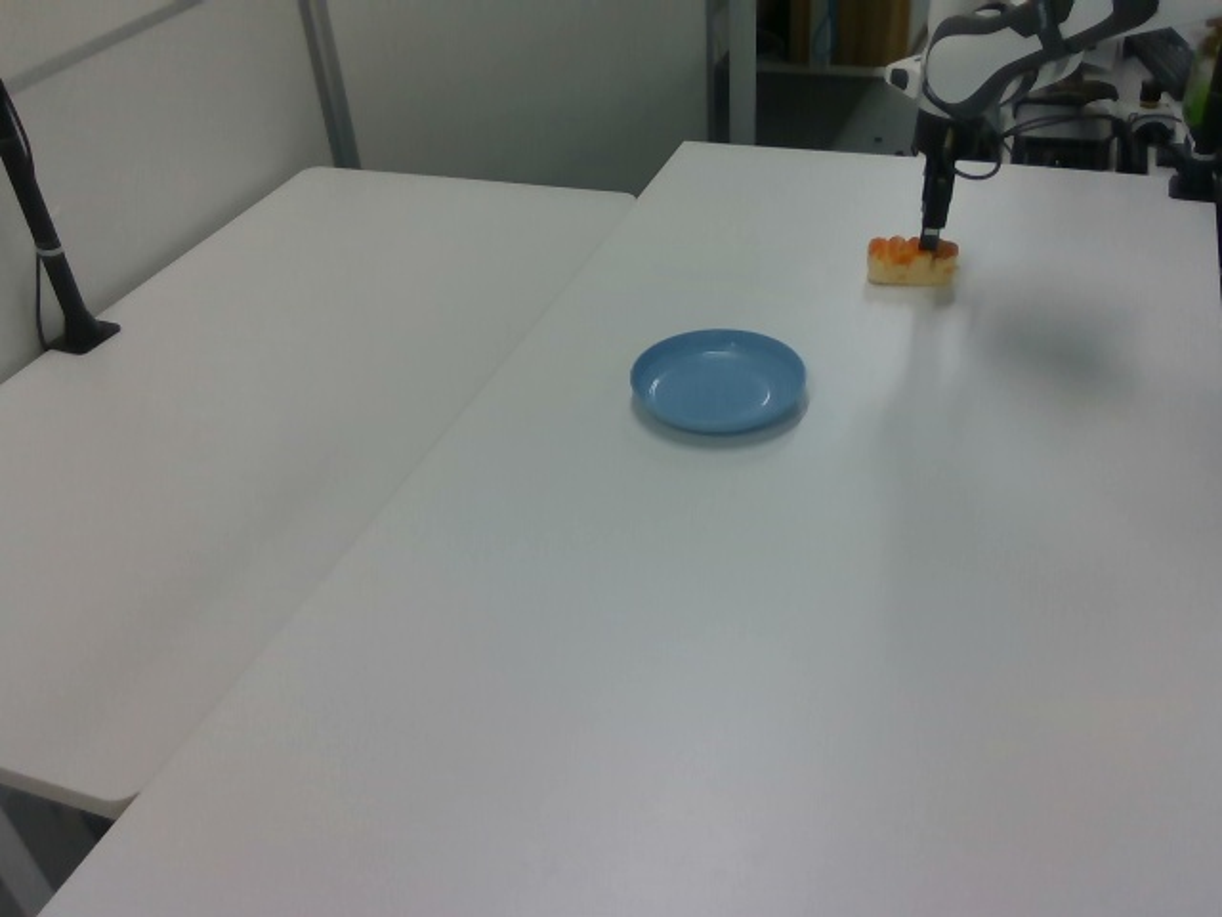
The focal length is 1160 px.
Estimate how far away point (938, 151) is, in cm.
136.1
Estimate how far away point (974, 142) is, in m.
1.36
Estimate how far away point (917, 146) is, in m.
1.38
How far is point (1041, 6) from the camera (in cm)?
108.7
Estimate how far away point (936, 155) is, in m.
1.36
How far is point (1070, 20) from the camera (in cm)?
106.9
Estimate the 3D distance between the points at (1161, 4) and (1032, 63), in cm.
12.5
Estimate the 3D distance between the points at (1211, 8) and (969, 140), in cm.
35.3
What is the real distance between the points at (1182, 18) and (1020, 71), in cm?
14.7
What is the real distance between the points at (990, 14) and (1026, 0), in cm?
5.6
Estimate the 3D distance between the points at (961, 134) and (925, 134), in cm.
4.1
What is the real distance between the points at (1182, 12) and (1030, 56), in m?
0.14
